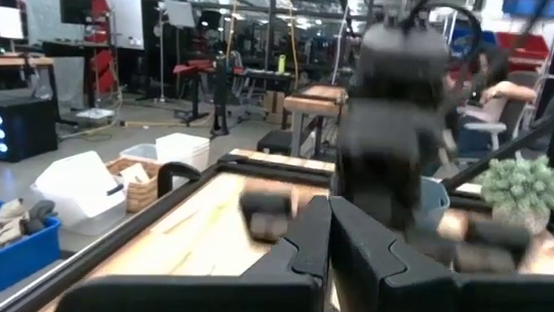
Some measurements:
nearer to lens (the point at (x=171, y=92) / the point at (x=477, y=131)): the point at (x=477, y=131)
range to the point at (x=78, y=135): 3.77m
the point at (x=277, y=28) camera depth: 5.01m
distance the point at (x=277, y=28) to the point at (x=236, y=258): 4.97m
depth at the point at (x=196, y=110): 4.76m
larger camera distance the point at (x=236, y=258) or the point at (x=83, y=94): the point at (x=83, y=94)
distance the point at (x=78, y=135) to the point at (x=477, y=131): 3.88m
